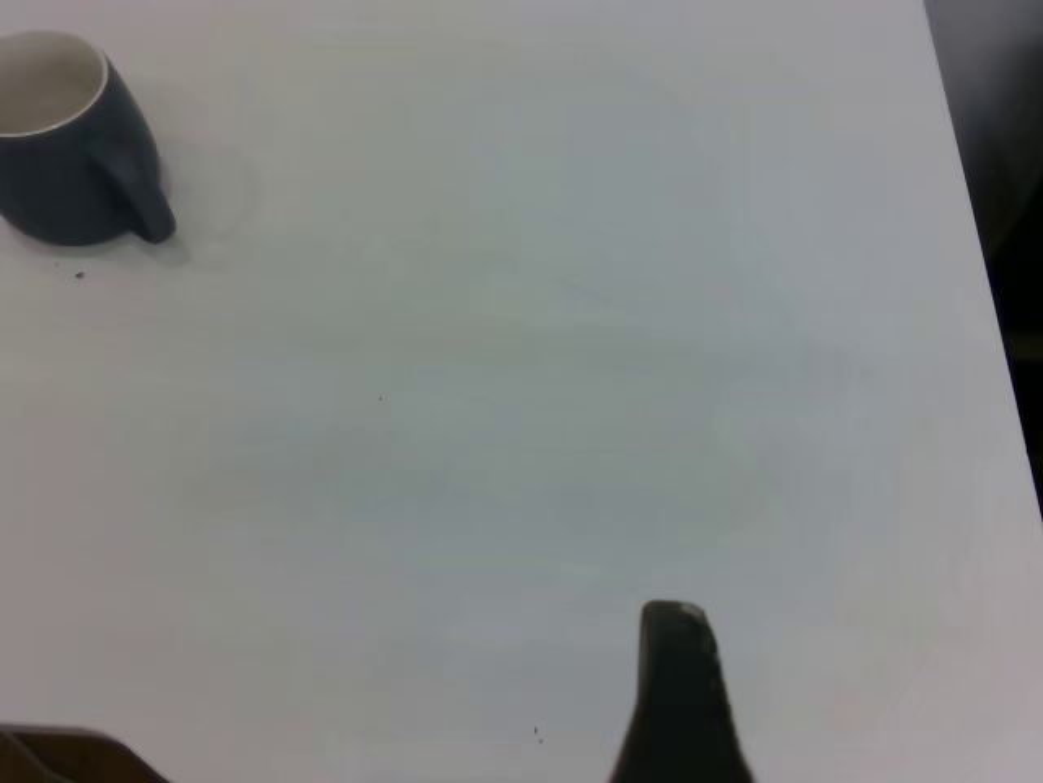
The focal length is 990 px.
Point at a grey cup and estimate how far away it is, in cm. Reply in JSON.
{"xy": [75, 137], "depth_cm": 49.2}
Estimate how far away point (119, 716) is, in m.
0.445
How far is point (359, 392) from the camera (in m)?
0.526
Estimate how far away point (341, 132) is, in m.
0.611
